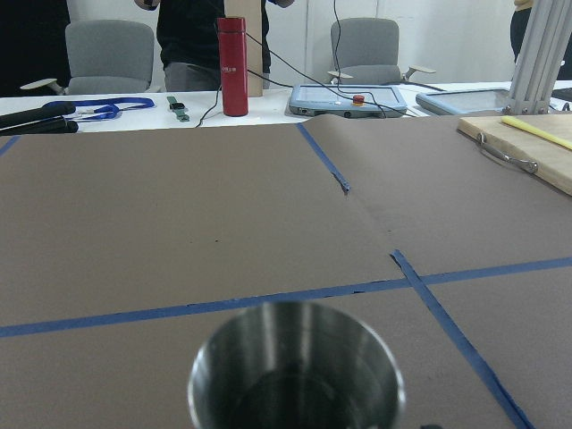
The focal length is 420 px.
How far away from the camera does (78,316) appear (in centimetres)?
27.8

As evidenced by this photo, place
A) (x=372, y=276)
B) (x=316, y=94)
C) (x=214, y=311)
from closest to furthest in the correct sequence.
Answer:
(x=214, y=311) < (x=372, y=276) < (x=316, y=94)

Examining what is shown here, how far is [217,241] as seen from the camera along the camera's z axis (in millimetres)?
359

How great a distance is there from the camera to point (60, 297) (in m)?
0.294

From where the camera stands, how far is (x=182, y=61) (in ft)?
4.745

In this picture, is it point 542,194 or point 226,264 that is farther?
point 542,194

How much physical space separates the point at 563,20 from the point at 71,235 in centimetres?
73.5

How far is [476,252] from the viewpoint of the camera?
35.0 cm

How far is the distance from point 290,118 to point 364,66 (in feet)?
4.780

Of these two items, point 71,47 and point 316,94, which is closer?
point 316,94

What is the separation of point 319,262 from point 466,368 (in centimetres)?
13.1

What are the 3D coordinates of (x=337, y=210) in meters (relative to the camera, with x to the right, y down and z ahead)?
(0.050, -0.006, 0.411)

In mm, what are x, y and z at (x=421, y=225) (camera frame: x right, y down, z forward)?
(125, 8, 387)

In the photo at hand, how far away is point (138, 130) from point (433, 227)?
17.36 inches

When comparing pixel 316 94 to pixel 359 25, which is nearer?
pixel 316 94

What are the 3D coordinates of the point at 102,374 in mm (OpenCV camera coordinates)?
(-106, 90, 238)

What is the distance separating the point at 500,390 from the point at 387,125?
1.592ft

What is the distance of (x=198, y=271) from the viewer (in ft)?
1.056

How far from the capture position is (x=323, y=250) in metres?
0.348

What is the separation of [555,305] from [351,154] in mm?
307

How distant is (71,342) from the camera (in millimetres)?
257

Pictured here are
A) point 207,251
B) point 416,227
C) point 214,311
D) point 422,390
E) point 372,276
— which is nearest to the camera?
point 422,390

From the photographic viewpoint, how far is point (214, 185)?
17.93 inches
